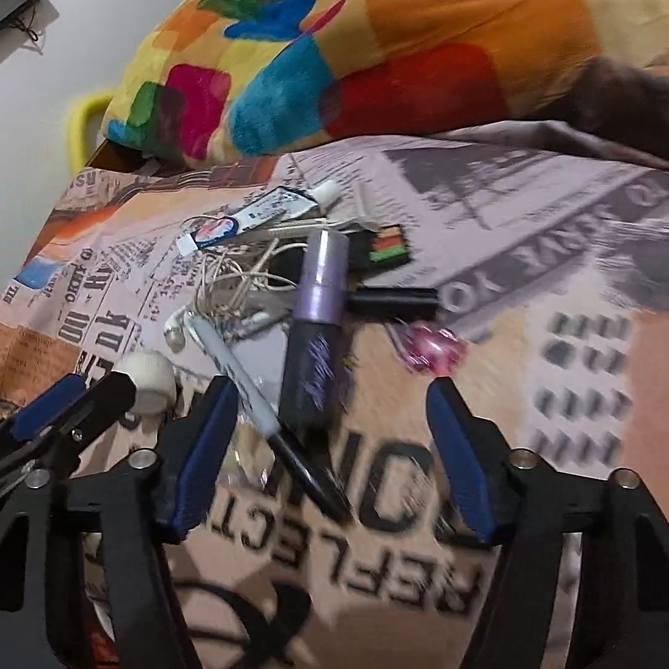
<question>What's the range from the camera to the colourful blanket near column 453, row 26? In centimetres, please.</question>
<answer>About 23.5 centimetres.</answer>
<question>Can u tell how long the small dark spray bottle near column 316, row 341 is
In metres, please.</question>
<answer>About 0.091 metres.</answer>
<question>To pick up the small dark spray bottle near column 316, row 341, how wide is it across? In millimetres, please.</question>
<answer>About 23 millimetres.</answer>
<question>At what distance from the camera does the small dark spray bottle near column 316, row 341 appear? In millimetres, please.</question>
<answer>About 155 millimetres.</answer>
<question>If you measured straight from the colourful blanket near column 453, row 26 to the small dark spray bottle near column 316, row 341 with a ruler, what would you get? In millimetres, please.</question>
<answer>About 267 millimetres.</answer>
